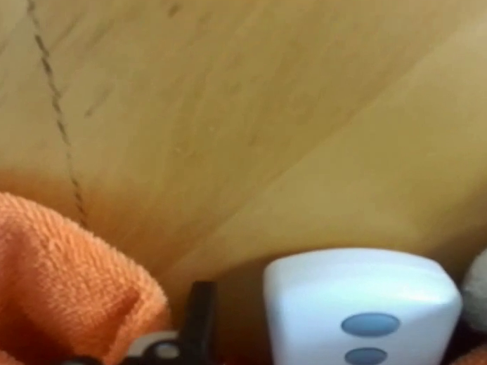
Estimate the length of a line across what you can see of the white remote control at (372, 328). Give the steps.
Actual size ≈ 5.8 cm
Opposite edges: (270, 342), (458, 317)
Size in pixels = √((458 - 270)² + (342 - 317)²) = 190 px
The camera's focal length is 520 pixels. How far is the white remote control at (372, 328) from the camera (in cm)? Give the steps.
Depth = focal length · actual size / size in pixels = 520 · 5.8 / 190 = 15.9 cm
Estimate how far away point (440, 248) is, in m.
0.174
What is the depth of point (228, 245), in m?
0.168
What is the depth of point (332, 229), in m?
0.168
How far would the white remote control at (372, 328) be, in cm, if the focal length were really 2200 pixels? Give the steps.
Depth = focal length · actual size / size in pixels = 2200 · 5.8 / 190 = 67.2 cm
